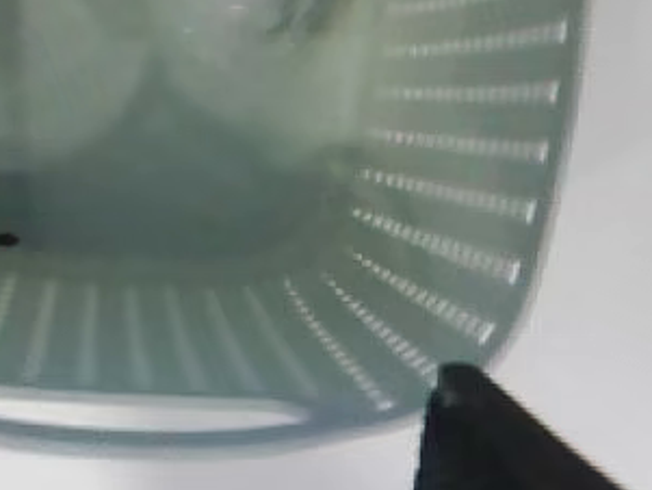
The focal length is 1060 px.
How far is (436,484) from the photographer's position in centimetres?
11.7

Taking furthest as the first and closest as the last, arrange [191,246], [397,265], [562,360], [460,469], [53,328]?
[562,360]
[191,246]
[397,265]
[53,328]
[460,469]

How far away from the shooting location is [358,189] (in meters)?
0.271

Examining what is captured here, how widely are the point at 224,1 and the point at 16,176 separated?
0.225ft

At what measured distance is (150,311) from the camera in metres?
0.245

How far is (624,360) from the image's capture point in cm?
29.9

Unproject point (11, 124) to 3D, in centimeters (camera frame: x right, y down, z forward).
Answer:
(-7.8, -3.0, 25.7)

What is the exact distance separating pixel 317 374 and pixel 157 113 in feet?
0.287

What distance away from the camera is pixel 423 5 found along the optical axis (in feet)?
0.863

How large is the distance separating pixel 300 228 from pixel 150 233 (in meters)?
0.039

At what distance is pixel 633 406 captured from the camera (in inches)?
11.86

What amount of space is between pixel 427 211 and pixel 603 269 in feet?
0.245

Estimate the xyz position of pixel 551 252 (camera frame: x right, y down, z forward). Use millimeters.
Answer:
(58, 2, 291)

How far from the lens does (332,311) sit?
24.3cm

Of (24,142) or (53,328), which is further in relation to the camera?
(24,142)

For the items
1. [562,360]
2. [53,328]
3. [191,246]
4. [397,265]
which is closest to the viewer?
[53,328]

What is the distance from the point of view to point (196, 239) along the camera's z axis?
0.270 m

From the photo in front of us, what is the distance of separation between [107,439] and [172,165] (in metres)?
0.103

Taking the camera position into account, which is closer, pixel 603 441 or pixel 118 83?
pixel 118 83

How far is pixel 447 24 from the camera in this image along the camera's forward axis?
0.253m

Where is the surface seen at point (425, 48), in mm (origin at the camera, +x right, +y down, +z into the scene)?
(24, -47, 259)

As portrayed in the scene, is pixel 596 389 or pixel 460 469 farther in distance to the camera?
pixel 596 389

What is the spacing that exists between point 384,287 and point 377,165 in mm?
38
